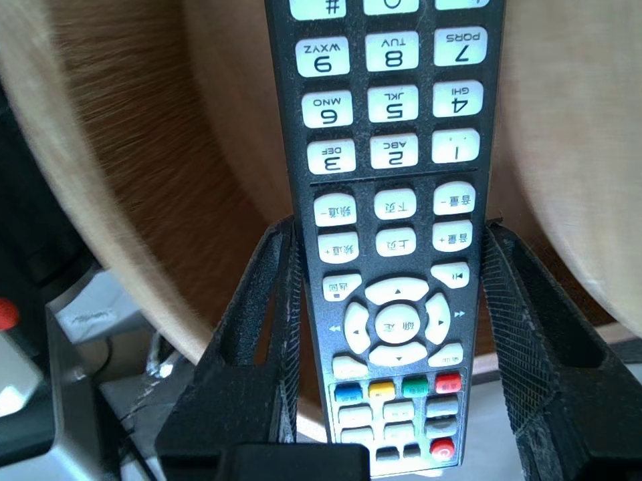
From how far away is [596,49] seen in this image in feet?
0.40

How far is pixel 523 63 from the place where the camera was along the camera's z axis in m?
0.13

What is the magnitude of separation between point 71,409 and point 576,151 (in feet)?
1.08

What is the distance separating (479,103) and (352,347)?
73 millimetres

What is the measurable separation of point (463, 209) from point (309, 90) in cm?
4.7

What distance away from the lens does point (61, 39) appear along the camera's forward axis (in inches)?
6.27

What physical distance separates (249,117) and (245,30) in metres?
0.05

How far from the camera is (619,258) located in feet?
0.49

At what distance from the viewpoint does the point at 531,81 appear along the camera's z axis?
0.13 metres

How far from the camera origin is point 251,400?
71 millimetres

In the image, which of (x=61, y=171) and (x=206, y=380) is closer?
(x=206, y=380)

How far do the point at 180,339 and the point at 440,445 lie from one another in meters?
0.12

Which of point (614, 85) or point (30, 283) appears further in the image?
point (30, 283)

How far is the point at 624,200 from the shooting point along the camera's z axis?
0.459ft

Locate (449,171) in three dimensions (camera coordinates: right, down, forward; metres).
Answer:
(0.031, -0.017, 0.104)

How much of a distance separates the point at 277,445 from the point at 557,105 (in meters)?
0.13

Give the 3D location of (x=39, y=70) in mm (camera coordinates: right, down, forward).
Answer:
(-99, -60, 158)

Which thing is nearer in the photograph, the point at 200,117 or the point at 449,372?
the point at 449,372

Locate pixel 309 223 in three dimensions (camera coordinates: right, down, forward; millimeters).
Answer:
(-3, -4, 110)

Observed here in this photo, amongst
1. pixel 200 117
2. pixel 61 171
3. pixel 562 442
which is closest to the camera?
pixel 562 442

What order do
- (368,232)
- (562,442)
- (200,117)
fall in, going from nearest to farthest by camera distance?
(562,442) → (368,232) → (200,117)

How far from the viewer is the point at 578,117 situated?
132 mm

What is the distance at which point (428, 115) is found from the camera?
0.10 metres
